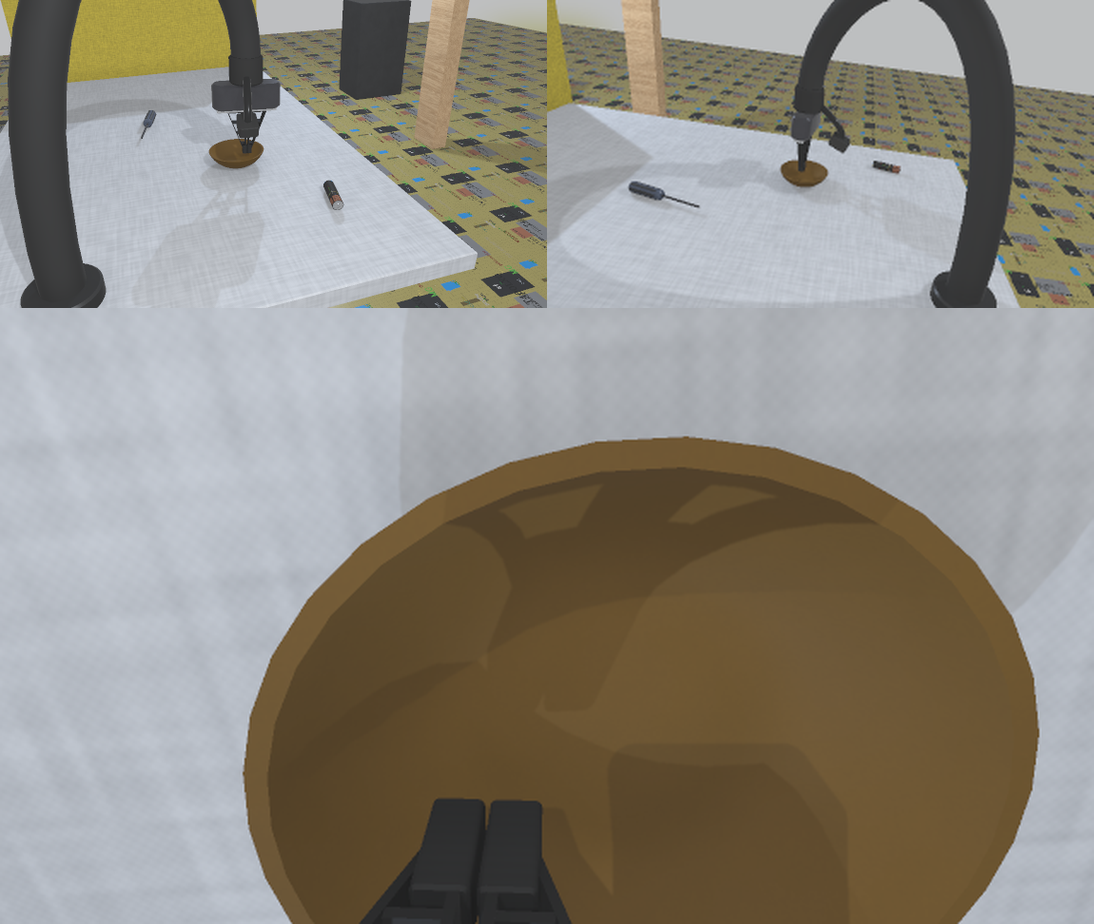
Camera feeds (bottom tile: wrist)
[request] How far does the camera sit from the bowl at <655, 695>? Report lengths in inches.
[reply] Around 3.9 in.
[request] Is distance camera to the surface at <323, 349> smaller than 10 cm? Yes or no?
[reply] yes
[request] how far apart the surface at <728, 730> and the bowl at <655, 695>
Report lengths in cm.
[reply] Roughly 1.5 cm.
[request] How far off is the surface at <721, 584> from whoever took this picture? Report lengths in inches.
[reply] Approximately 3.5 in.
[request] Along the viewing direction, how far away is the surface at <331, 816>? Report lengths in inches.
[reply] Depth: 3.5 in.
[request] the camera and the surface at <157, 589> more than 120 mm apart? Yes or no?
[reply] no
